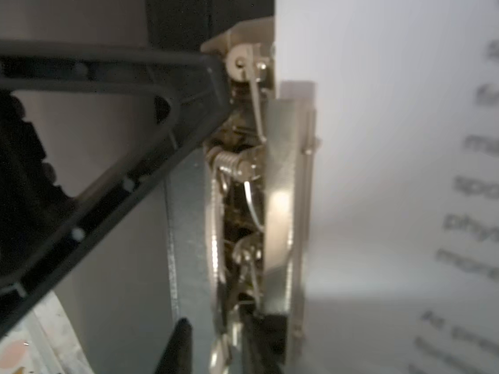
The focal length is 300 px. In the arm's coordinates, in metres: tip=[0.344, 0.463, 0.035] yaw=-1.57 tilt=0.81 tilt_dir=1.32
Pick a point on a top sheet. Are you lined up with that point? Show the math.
Top sheet: at (443, 130)
Spot straight below the gripper: (216, 331)
Gap right in the image ≈ 0.047 m
Gap up in the image ≈ 0.066 m
Image right, in the arm's axes = (cos(yaw), sin(yaw)) = (cos(-1.57), sin(-1.57)) = (0.001, -1.000)
Image up, in the arm's axes = (-sin(yaw), cos(yaw)) = (1.000, 0.001)
Move = gap right * image right + gap up * image up = 0.047 * (0.001, -1.000) + 0.066 * (1.000, 0.001) = (0.066, -0.047) m
Target = tip + move = (0.344, 0.463) + (0.066, -0.047) = (0.410, 0.416) m
Length of the move = sqrt(0.066^2 + (-0.047)^2) = 0.081 m
Lined up (within 0.02 m)? 0.081 >= 0.02, so no
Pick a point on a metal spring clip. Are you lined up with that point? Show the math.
Metal spring clip: at (282, 199)
Spot straight below the gripper: (216, 331)
Gap right in the image ≈ 0.019 m
Gap up in the image ≈ 0.047 m
Image right, in the arm's axes = (cos(yaw), sin(yaw)) = (cos(-1.57), sin(-1.57)) = (0.001, -1.000)
Image up, in the arm's axes = (-sin(yaw), cos(yaw)) = (1.000, 0.001)
Move = gap right * image right + gap up * image up = 0.019 * (0.001, -1.000) + 0.047 * (1.000, 0.001) = (0.047, -0.019) m
Target = tip + move = (0.344, 0.463) + (0.047, -0.019) = (0.391, 0.444) m
Length of the move = sqrt(0.047^2 + (-0.019)^2) = 0.051 m
Lined up (within 0.02 m)? 0.051 >= 0.02, so no
